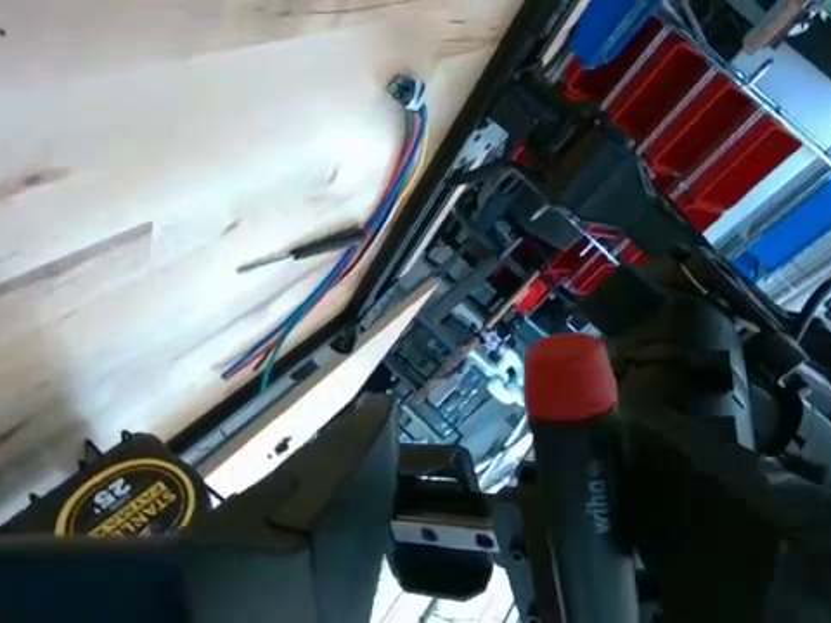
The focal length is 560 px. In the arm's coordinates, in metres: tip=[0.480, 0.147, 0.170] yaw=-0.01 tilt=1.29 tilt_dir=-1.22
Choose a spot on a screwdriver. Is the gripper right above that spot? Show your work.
Screwdriver: pixel (572, 379)
Going straight down, the gripper lands: left of the picture
Offset right in the picture ~ 0.011 m
Offset up in the picture ~ 0.025 m
Picture right, in the arm's axes = (cos(yaw), sin(yaw)) = (cos(-0.01), sin(-0.01)) = (1.000, -0.010)
Picture up, in the arm's axes = (-sin(yaw), cos(yaw)) = (0.010, 1.000)
Move = offset right * picture right + offset up * picture up = 0.011 * (1.000, -0.010) + 0.025 * (0.010, 1.000) = (0.011, 0.025) m
New position = tip + move = (0.480, 0.147) + (0.011, 0.025) = (0.491, 0.172) m
Distance to move = sqrt(0.011**2 + 0.025**2) = 0.027 m
Lined up (within 0.02 m)? 0.027 >= 0.02, so no
